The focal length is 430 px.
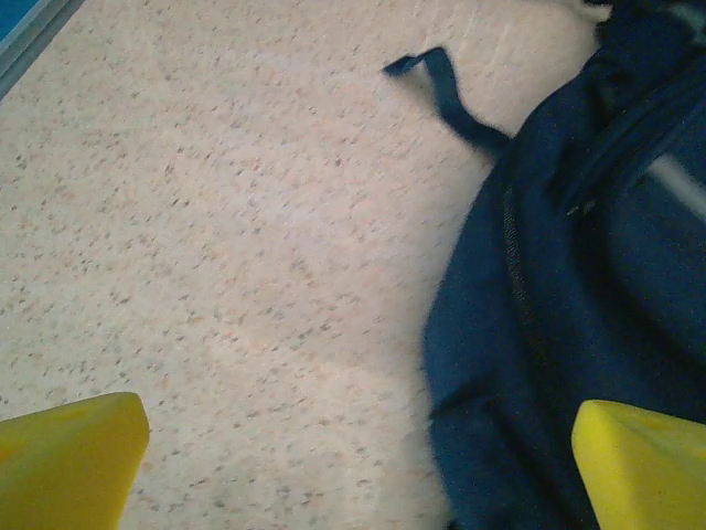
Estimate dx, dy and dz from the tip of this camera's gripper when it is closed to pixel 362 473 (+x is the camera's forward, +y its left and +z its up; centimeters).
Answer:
(10.1, -0.3, -6.0)

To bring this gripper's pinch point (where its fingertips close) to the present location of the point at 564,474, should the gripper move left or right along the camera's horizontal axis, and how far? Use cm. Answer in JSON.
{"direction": "right", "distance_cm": 7.1}

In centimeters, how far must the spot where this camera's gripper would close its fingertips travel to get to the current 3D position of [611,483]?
5.0

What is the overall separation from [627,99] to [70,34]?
1.229 ft

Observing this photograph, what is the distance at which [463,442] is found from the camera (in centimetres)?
16.7

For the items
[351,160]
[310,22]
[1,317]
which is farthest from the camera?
[310,22]

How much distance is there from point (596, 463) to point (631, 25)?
0.328 m

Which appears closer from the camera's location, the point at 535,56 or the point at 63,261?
the point at 63,261

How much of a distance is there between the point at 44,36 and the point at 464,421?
405mm

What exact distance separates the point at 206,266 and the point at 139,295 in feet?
0.121

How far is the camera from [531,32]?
0.354 m

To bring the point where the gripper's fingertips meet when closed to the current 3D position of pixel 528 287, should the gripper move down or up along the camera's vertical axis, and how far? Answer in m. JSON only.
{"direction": "up", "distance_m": 0.025}

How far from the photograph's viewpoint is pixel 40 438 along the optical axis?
0.070 meters

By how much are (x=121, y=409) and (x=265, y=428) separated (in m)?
0.123

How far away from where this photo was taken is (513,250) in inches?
7.22

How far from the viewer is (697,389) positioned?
0.148 meters

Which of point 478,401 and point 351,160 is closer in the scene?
point 478,401

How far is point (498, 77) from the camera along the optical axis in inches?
12.78

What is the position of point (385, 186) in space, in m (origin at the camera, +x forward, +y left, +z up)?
(0.268, -0.020, 0.049)

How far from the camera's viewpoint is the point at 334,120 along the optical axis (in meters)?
0.290

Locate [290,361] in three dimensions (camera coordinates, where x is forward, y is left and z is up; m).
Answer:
(0.214, 0.031, -0.048)

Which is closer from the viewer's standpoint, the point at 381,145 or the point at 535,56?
the point at 381,145

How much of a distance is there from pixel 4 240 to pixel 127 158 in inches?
3.11

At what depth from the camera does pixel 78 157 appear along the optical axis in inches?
10.24

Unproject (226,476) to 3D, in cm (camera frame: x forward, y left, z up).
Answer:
(18.9, 5.6, -9.4)

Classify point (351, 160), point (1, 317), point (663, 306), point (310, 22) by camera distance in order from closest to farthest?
point (663, 306) < point (1, 317) < point (351, 160) < point (310, 22)

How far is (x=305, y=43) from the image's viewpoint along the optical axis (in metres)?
0.325
